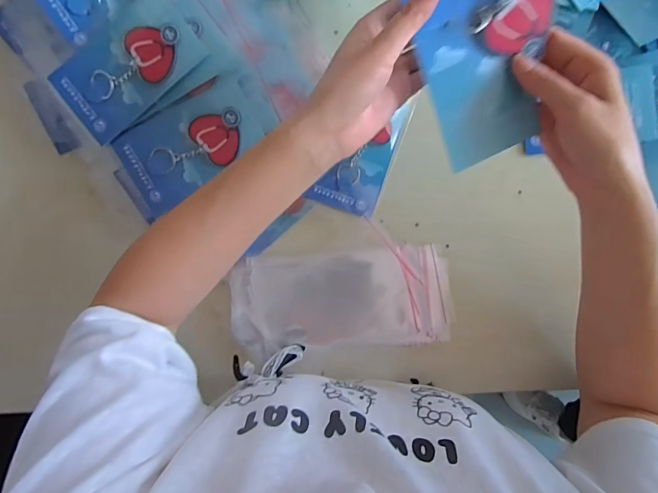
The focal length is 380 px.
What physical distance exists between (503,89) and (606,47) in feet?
0.78

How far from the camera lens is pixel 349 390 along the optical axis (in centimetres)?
32.2

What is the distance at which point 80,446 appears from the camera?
225 mm

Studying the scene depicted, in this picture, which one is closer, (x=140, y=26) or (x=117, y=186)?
(x=140, y=26)

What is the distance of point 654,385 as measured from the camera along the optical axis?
1.001 ft

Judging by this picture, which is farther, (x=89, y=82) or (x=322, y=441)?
(x=89, y=82)

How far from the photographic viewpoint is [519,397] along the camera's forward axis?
3.533 feet

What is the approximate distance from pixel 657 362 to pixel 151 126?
0.50 metres

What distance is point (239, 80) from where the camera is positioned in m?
0.38

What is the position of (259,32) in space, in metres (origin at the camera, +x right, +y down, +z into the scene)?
(-0.067, -0.212, 0.397)

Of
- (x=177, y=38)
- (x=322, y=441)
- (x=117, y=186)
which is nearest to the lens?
(x=322, y=441)

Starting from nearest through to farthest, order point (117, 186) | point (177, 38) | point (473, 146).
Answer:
point (473, 146)
point (177, 38)
point (117, 186)

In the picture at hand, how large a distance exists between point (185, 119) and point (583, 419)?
0.48 metres

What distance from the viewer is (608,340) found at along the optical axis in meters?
0.32

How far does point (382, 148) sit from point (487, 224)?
0.14 m

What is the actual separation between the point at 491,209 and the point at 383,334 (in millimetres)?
182

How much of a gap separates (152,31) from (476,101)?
29.6 centimetres

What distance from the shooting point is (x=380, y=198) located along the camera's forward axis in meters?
0.42

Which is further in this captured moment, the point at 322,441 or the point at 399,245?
the point at 399,245

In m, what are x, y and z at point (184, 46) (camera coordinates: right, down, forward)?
(-0.131, -0.183, 0.369)

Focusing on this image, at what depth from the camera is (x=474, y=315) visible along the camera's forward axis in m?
0.41

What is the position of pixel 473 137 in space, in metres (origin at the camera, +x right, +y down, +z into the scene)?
(0.116, -0.086, 0.302)

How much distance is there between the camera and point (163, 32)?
1.199 feet
